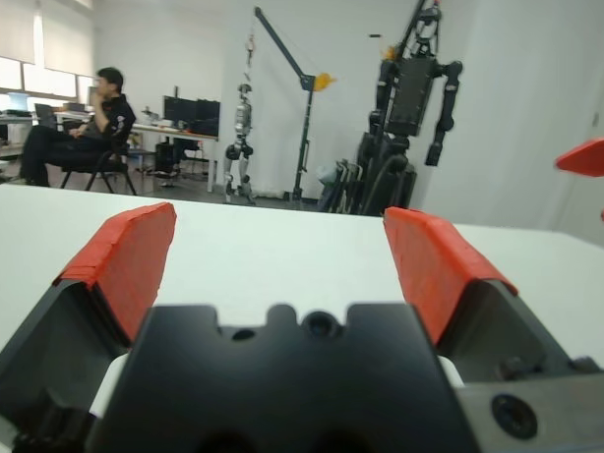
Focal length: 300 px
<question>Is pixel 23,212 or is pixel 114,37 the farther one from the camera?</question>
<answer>pixel 114,37</answer>
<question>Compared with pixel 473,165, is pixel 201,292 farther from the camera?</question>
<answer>no</answer>
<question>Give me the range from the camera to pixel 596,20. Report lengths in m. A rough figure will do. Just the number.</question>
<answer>2.2</answer>
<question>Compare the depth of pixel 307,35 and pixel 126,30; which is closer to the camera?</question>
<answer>pixel 307,35</answer>
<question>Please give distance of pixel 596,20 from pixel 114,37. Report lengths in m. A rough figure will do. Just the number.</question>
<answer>5.0</answer>
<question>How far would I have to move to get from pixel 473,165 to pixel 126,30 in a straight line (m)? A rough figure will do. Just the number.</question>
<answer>4.4</answer>
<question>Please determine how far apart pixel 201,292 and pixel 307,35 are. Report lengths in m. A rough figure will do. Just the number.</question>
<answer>3.1</answer>
